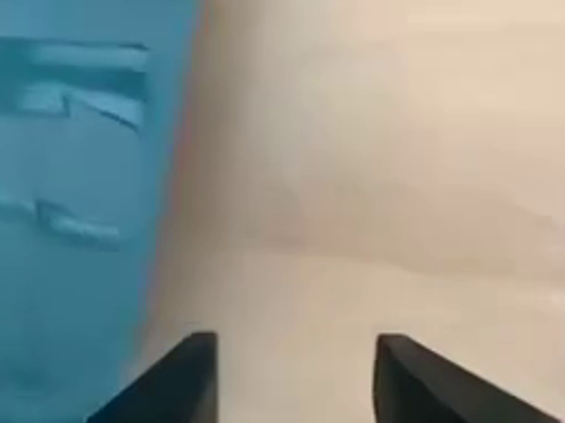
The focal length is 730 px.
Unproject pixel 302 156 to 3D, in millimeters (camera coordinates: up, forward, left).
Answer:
(16, 214, -5)

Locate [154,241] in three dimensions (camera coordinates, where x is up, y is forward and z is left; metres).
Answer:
(-0.009, 0.211, 0.038)

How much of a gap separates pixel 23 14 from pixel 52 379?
0.360 feet

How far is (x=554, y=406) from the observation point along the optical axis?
211 millimetres

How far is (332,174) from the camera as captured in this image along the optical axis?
21.3 cm

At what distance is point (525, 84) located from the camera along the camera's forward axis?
0.678 feet

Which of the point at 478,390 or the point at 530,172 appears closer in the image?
the point at 478,390

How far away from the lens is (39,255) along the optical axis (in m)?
0.216

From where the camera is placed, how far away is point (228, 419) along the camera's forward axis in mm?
218

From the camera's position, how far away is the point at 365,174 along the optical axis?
0.696 ft

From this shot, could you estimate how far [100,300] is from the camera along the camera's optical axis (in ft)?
0.700

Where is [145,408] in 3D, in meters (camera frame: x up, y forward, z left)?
(-0.021, 0.076, 0.015)

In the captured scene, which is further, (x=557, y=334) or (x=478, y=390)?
(x=557, y=334)

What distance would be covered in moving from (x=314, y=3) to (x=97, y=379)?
127 mm

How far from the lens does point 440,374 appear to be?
0.297 ft

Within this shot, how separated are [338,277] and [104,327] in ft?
0.232

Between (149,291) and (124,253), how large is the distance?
0.046 ft

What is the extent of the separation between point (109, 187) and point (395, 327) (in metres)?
0.093

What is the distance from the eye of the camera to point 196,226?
0.216 metres

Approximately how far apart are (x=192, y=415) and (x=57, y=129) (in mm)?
158
